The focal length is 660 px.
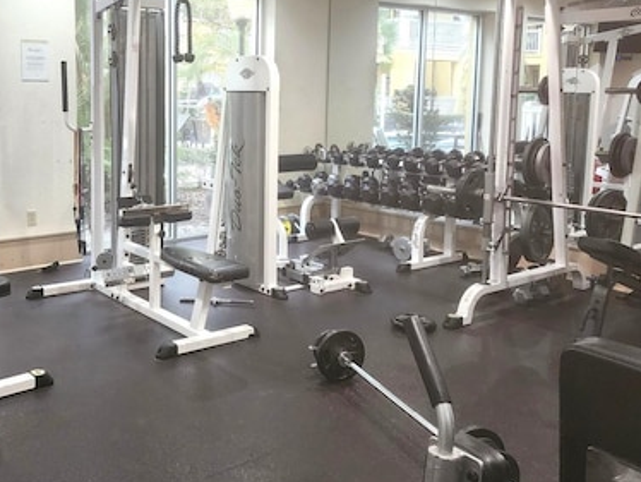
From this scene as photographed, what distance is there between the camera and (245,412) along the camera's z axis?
2846 mm

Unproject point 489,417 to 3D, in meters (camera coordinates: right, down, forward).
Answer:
(0.68, 0.72, 2.97)

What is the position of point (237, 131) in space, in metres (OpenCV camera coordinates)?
(-0.55, -0.72, 4.28)

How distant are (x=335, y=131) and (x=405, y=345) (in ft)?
11.5

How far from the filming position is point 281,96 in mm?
6336

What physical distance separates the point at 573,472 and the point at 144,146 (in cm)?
357

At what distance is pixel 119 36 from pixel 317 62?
2.91m

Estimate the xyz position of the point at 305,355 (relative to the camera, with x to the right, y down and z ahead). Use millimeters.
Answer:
(-85, 577, 3480)

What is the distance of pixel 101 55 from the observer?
4.13 metres

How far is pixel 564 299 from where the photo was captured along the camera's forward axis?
4.78 meters

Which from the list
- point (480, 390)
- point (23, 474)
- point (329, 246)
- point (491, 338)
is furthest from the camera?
point (329, 246)

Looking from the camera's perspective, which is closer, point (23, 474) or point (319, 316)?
point (23, 474)

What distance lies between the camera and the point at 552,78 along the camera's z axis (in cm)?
424

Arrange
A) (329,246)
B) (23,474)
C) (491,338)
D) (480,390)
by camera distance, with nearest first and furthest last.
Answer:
(23,474) → (480,390) → (491,338) → (329,246)

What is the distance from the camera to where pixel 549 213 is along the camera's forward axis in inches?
185

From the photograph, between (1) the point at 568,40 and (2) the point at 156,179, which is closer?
(2) the point at 156,179

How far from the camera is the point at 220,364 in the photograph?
3323mm

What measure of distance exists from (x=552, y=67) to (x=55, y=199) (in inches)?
142

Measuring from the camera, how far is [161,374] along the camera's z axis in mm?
3156

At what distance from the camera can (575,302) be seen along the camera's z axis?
472 centimetres

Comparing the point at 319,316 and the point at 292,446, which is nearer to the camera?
the point at 292,446

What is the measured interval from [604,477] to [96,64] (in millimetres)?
3852

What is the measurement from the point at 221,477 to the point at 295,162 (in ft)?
11.9
